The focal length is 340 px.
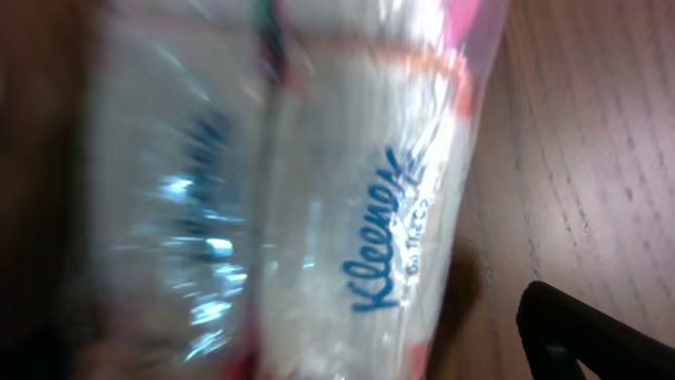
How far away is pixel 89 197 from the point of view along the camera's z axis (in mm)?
126

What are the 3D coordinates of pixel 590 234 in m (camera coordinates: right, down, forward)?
(0.081, 0.015, 0.108)

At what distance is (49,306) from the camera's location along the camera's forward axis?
0.435 ft

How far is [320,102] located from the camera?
0.111 metres

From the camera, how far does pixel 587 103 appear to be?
0.104 metres

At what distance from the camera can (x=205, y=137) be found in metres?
0.116

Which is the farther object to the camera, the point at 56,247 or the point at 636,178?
the point at 56,247

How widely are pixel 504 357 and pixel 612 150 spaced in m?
0.075

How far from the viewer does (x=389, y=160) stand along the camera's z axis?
0.355 ft

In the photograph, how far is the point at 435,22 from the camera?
0.348 ft

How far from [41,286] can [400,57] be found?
15.8 centimetres

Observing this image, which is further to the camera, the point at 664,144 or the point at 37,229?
the point at 37,229

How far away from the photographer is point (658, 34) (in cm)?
10.1

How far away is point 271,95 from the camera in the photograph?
0.112 meters

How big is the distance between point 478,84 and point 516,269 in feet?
0.200

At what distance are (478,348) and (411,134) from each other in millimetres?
76

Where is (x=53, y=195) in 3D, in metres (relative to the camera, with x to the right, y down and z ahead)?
(-0.106, 0.003, 0.128)

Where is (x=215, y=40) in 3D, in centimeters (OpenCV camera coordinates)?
(-4.0, -5.0, 11.4)

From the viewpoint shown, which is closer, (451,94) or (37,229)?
(451,94)

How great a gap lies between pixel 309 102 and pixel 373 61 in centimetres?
2.4

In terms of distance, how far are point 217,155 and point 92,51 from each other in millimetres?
60
